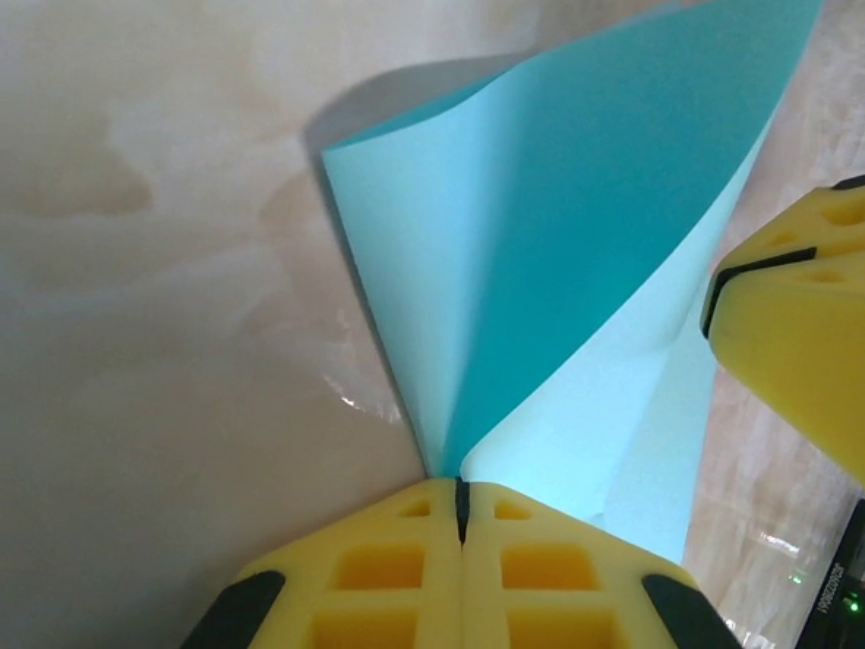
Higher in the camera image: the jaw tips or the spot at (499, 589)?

the jaw tips

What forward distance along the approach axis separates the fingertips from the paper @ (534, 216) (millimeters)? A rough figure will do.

approx. 16 millimeters

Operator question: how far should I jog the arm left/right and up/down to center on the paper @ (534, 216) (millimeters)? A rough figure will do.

right by 11 millimeters, up by 45 millimeters

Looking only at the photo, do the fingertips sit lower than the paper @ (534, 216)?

yes

